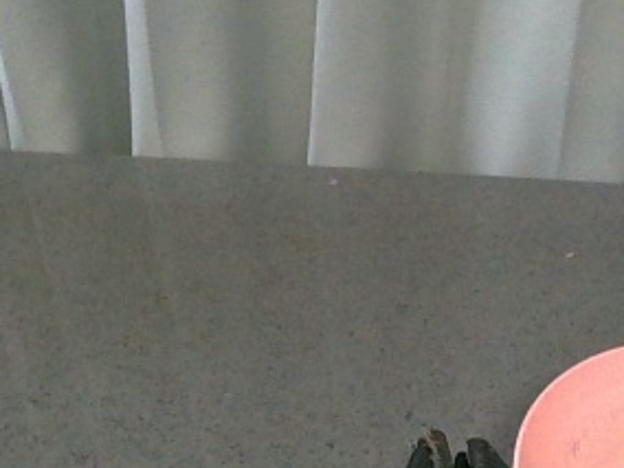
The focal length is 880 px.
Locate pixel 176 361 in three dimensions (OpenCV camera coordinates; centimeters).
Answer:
(-7.8, 7.5, 51.6)

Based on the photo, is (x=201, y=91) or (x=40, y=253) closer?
(x=40, y=253)

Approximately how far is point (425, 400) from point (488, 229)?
0.684 ft

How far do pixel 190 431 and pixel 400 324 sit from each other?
152 mm

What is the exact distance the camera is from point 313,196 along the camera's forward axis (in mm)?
704

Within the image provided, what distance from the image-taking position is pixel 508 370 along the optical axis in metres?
0.49

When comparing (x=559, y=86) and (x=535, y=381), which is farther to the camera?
(x=559, y=86)

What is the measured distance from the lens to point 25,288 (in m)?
0.59

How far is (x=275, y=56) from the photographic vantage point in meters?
0.72

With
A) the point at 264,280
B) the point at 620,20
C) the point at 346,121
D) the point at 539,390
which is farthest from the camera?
the point at 346,121

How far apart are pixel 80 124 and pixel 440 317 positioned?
0.39m

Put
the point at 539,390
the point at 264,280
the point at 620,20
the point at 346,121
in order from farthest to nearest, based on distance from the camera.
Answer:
1. the point at 346,121
2. the point at 620,20
3. the point at 264,280
4. the point at 539,390

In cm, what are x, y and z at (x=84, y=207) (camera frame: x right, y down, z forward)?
(-17.6, -2.0, 69.7)

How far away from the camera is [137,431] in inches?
18.18

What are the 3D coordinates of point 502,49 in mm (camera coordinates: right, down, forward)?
(145, -140, 668)

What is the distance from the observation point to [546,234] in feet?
2.08

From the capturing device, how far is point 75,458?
1.461 ft

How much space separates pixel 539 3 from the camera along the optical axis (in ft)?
2.09

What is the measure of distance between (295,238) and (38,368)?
0.21 metres

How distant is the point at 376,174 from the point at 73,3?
277mm

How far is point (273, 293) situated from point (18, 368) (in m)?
0.16

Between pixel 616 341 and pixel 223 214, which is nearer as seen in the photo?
pixel 616 341

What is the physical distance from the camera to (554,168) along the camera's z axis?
2.326ft
